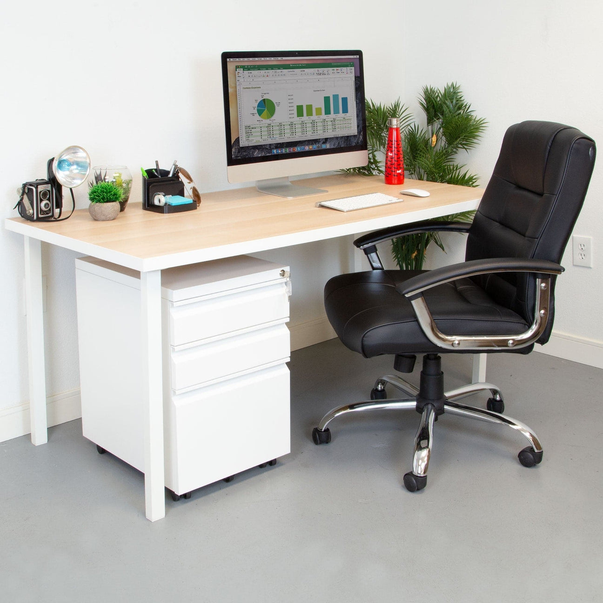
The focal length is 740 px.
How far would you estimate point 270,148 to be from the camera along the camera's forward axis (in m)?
2.57

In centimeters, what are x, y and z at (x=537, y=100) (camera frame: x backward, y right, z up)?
(-305, 98, 83)

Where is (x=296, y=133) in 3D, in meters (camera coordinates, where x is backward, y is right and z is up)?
(-2.64, -0.02, 0.60)

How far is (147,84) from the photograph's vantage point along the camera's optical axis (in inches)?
101

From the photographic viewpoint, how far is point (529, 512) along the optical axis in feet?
6.71

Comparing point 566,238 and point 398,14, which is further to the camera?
point 398,14

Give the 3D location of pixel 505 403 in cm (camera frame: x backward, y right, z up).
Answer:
(-273, 76, -38)

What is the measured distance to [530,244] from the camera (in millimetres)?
2113

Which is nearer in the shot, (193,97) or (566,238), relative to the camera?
(566,238)

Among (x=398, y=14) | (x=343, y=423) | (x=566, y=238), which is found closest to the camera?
(x=566, y=238)

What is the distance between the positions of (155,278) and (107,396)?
0.55m

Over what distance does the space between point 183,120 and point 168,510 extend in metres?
1.41

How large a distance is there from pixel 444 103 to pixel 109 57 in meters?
1.48

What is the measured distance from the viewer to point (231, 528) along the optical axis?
6.50 feet

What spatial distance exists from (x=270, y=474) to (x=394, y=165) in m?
1.34

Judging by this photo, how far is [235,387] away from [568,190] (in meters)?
1.09

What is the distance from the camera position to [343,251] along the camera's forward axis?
3.41 m

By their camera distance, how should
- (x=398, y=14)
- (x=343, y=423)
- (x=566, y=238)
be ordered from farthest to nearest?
(x=398, y=14) → (x=343, y=423) → (x=566, y=238)

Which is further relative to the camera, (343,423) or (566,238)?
(343,423)

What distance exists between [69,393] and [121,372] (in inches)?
23.9

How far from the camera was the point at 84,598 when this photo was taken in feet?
5.62

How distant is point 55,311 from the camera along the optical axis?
2527 millimetres

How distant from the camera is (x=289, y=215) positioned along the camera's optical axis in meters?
2.30
